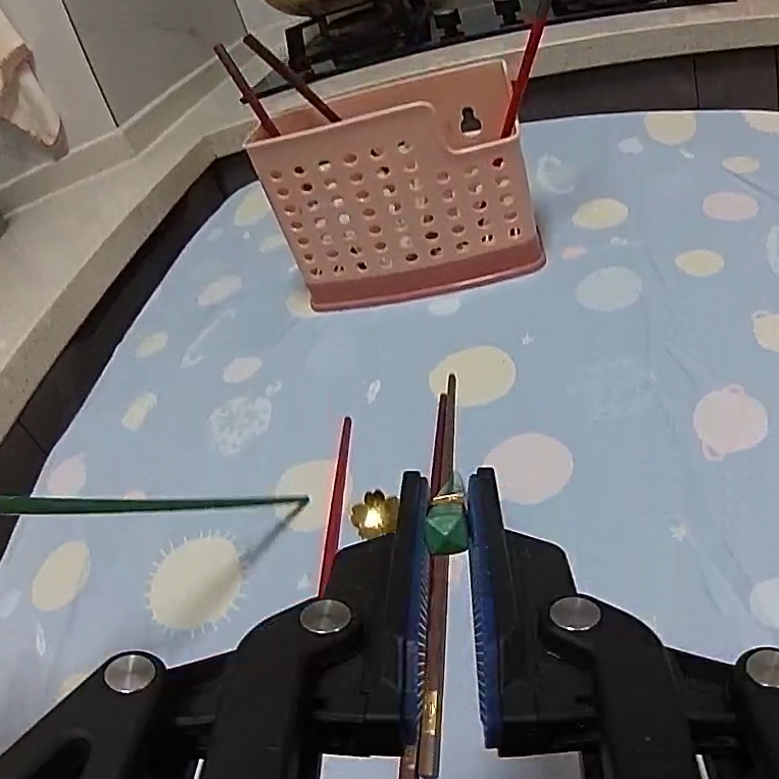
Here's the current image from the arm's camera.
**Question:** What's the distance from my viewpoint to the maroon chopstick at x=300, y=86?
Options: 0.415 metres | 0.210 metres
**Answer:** 0.415 metres

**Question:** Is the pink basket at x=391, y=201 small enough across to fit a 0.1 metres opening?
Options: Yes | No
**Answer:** No

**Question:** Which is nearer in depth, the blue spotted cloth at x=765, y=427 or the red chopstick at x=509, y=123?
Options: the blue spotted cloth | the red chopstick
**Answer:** the blue spotted cloth

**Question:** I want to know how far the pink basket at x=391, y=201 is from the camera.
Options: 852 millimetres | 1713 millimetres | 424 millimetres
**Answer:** 424 millimetres

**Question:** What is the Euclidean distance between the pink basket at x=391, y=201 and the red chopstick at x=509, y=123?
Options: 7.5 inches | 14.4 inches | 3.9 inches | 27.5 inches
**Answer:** 3.9 inches

